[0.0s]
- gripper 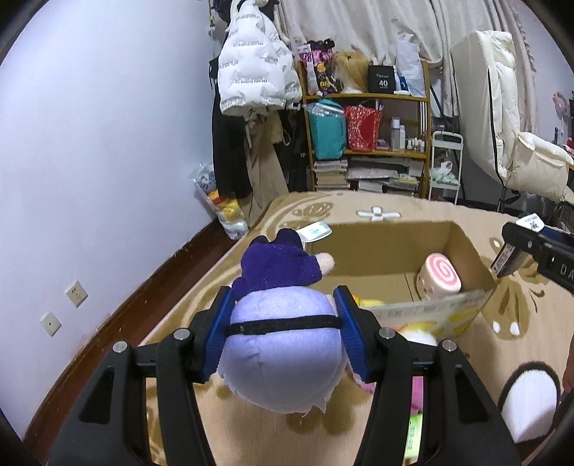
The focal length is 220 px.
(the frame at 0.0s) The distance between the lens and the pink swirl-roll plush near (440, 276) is 0.260 metres.
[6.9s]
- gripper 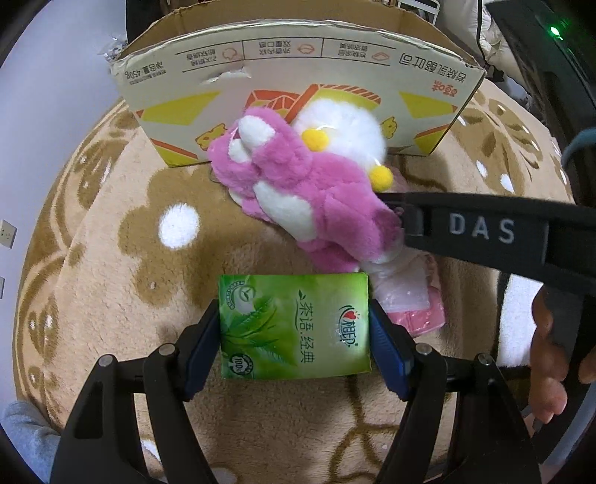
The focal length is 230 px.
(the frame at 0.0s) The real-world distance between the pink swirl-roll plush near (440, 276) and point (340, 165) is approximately 1.008 metres.
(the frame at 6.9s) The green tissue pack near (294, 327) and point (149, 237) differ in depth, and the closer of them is the green tissue pack near (294, 327).
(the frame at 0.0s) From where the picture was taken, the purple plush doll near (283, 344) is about 0.084 metres away.
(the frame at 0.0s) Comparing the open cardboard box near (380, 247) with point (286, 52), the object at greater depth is point (286, 52).
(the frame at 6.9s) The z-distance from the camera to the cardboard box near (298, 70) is 0.102 metres.
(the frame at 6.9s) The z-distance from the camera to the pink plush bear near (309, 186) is 0.101 metres.
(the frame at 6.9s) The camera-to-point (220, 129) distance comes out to 0.140 metres.
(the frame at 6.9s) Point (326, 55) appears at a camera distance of 0.092 metres.
